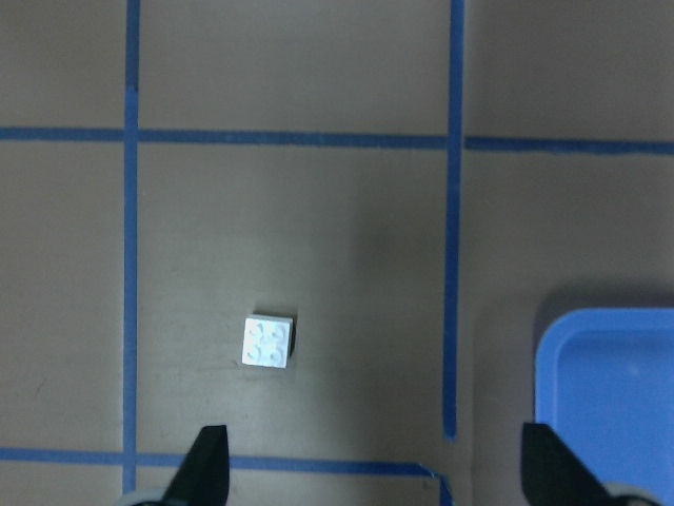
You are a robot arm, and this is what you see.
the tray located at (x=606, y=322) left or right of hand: Right.
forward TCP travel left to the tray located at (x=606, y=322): 167 mm.
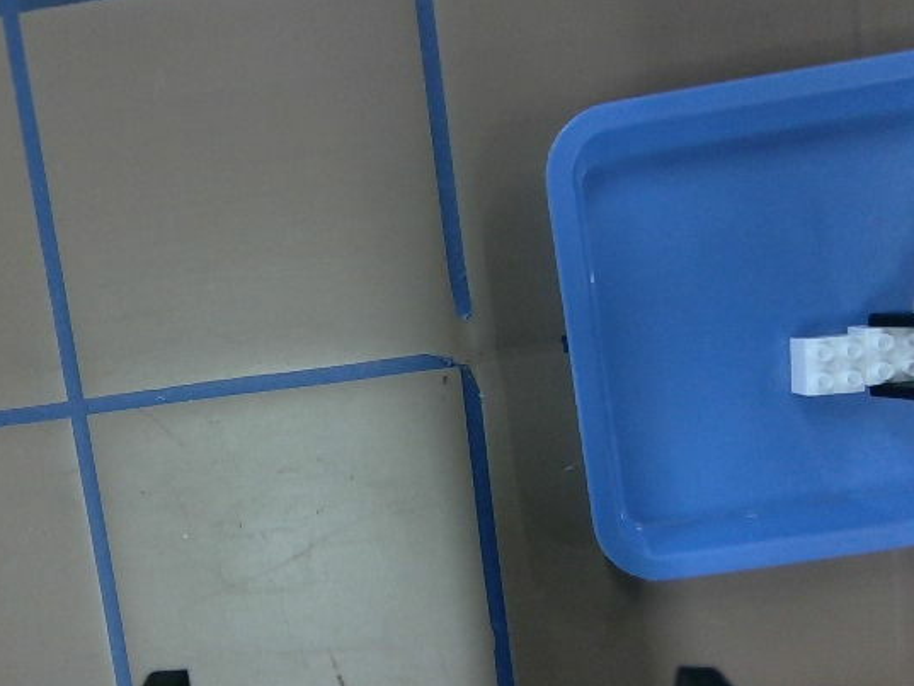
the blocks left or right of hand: Right.
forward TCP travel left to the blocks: 285 mm.
